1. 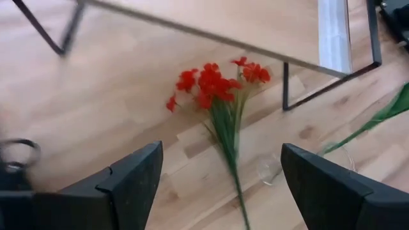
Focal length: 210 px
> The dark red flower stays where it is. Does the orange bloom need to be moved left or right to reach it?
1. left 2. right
1
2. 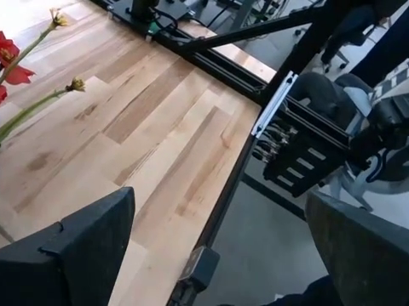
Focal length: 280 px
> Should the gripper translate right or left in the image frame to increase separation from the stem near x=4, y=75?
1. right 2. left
1
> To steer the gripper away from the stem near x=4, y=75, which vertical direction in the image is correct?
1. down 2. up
1
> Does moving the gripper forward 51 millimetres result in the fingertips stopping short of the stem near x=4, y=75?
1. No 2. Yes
2
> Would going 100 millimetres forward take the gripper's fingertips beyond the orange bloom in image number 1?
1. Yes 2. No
2
